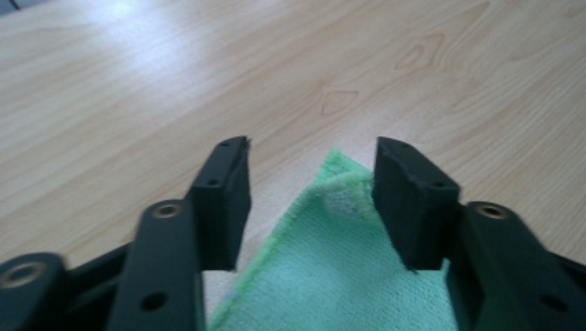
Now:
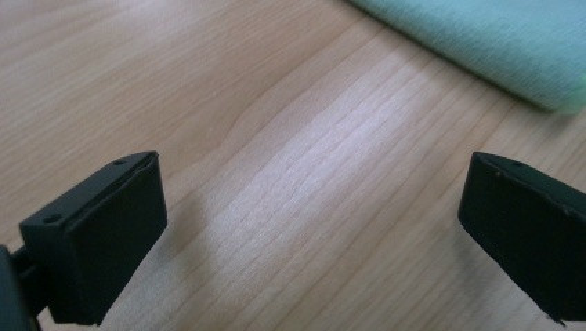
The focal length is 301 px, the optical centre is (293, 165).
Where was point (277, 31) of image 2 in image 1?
out of view
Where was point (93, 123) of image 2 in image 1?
out of view
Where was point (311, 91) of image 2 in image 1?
out of view
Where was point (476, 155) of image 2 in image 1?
on the gripper
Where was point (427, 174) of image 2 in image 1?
out of view
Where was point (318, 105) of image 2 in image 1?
out of view
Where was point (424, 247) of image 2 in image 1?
out of view
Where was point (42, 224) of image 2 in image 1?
on the gripper
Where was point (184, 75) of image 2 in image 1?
out of view
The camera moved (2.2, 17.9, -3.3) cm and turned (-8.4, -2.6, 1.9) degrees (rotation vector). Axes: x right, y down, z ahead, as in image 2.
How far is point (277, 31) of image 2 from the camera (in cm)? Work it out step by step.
In image 1: out of view, so can't triangulate
Estimated depth ≈ 13.7 cm
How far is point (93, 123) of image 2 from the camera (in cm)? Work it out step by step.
In image 1: out of view, so can't triangulate
Estimated depth ≈ 12.0 cm
